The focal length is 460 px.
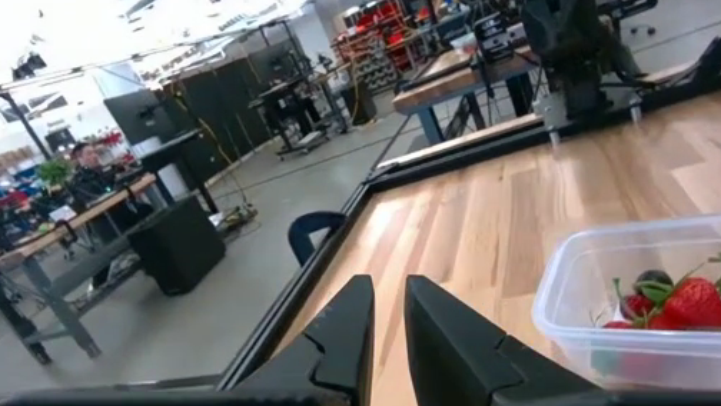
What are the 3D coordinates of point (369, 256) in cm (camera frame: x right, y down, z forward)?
(1.2, 6.9, 59.7)

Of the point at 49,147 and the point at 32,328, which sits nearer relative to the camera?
the point at 32,328

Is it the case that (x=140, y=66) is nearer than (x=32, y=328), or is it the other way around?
(x=32, y=328)

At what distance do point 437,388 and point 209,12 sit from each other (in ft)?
19.356

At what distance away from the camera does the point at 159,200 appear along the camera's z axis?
3828mm

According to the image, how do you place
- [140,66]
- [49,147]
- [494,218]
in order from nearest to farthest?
[494,218] → [49,147] → [140,66]

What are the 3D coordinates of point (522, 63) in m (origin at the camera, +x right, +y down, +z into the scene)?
(0.556, -0.478, 1.610)

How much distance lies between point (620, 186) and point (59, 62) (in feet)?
18.108

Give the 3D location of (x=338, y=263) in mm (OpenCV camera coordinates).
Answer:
(-30, 82, 619)

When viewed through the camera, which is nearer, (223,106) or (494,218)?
(494,218)

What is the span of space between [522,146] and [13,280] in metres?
3.692

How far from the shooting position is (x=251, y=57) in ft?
18.123

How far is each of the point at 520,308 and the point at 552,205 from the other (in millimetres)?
181

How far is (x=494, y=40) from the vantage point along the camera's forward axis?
1744mm

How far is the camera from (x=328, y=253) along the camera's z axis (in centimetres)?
64.4

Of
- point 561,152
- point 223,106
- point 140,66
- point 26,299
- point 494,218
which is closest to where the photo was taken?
point 494,218

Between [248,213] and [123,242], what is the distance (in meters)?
1.287

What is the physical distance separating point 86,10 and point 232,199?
242.1 centimetres

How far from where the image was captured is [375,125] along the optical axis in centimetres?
586.7

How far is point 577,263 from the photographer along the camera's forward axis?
0.329 m

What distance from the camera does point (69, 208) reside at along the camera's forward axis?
331.0 centimetres

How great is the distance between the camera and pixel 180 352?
8.673 feet

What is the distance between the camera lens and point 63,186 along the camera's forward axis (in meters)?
3.388
